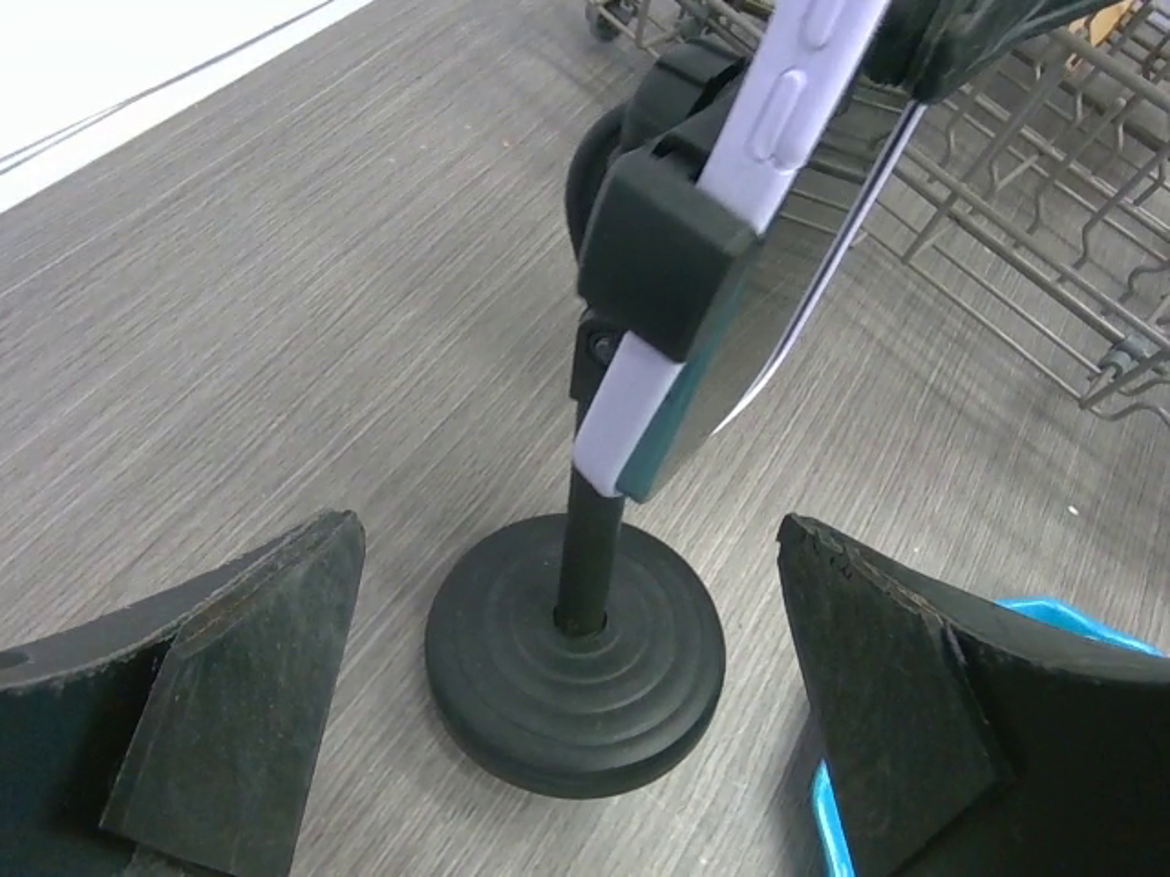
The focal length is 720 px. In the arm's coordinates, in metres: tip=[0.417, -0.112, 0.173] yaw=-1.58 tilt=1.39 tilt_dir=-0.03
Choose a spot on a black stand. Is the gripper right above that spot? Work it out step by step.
Black stand: at (578, 653)
Going straight down, the gripper lands at: (539, 655)
Gap right in the picture ≈ 0.014 m
Gap up in the picture ≈ 0.001 m
Picture right, in the arm's axes = (cos(yaw), sin(yaw)) = (cos(-1.58), sin(-1.58)) = (-0.009, -1.000)
Picture up, in the arm's axes = (-sin(yaw), cos(yaw)) = (1.000, -0.009)
Move = gap right * picture right + gap up * picture up = 0.014 * (-0.009, -1.000) + 0.001 * (1.000, -0.009) = (0.001, -0.014) m
Goal = tip + move = (0.417, -0.112) + (0.001, -0.014) = (0.418, -0.126) m
Distance to move = sqrt(0.001^2 + (-0.014)^2) = 0.014 m
Lined up (within 0.02 m)? 0.014 < 0.02, so yes
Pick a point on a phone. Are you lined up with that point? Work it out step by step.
Phone: at (810, 145)
Going straight down, the gripper lands at: (539, 655)
Gap right in the picture ≈ 0.022 m
Gap up in the picture ≈ 0.018 m
Picture right, in the arm's axes = (cos(yaw), sin(yaw)) = (cos(-1.58), sin(-1.58)) = (-0.009, -1.000)
Picture up, in the arm's axes = (-sin(yaw), cos(yaw)) = (1.000, -0.009)
Move = gap right * picture right + gap up * picture up = 0.022 * (-0.009, -1.000) + 0.018 * (1.000, -0.009) = (0.018, -0.022) m
Goal = tip + move = (0.417, -0.112) + (0.018, -0.022) = (0.435, -0.134) m
Distance to move = sqrt(0.018^2 + (-0.022)^2) = 0.028 m
Lined up (within 0.02 m)? 0.028 >= 0.02, so no
